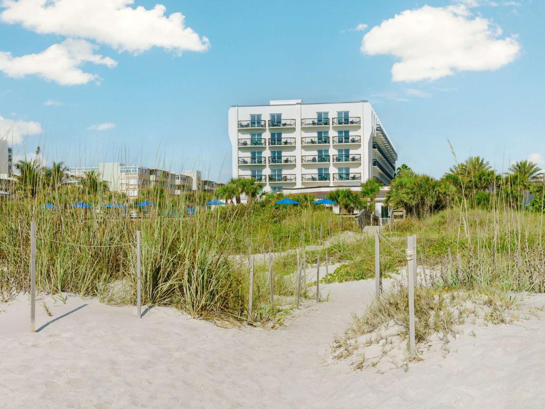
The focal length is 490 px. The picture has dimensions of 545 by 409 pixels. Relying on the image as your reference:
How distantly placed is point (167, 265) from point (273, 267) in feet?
13.2

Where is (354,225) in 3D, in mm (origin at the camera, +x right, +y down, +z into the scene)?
(3848, 1011, 23089)

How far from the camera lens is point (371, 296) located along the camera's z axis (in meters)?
8.88

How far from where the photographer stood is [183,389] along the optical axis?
15.8 ft

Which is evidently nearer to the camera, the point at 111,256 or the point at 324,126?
the point at 111,256

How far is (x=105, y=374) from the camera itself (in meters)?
4.84

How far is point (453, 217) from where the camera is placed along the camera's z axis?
61.6 ft

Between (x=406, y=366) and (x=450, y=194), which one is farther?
(x=450, y=194)

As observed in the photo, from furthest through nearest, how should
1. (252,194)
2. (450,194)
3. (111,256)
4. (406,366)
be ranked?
(252,194), (450,194), (111,256), (406,366)

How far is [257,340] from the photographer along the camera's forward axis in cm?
677

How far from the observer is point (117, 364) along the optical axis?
5082 mm

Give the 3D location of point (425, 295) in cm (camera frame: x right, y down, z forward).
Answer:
(183, 109, 587)

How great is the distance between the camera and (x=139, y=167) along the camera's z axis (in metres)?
8.36

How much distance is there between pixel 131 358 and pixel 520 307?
4420 millimetres

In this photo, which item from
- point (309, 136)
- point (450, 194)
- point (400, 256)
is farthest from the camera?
point (309, 136)

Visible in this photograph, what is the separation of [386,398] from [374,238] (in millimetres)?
13036

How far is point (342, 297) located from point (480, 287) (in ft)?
15.6

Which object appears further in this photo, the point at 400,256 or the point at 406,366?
the point at 400,256

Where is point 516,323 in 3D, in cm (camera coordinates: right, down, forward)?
(256, 125, 513)

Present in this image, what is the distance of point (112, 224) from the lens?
779 centimetres

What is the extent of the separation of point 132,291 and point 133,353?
5.53 ft

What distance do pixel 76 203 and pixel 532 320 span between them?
6751 mm

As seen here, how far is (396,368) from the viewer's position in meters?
4.87
